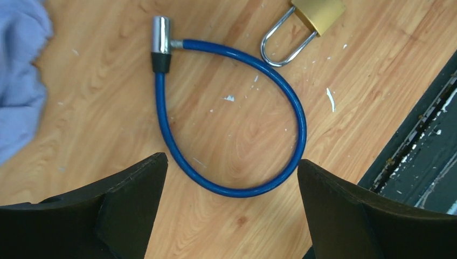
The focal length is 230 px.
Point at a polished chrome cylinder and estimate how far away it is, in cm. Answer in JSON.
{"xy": [160, 22], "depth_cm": 25.6}
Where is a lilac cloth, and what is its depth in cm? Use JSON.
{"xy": [26, 24], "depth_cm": 24.6}
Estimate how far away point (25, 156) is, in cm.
28.7
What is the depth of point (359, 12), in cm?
30.0
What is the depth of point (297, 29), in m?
0.29
